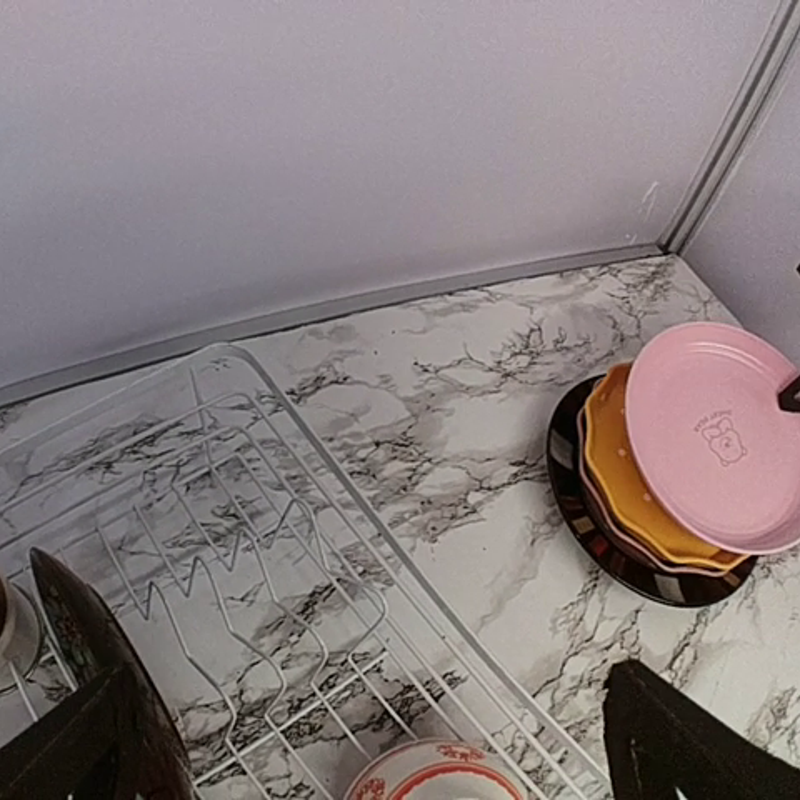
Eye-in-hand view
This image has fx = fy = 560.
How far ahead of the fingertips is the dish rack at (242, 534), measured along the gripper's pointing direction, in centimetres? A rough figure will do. About 24 centimetres.
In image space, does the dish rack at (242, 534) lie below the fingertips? No.
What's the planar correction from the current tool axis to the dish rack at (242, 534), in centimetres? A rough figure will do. Go 9 centimetres to the left and 14 centimetres down.
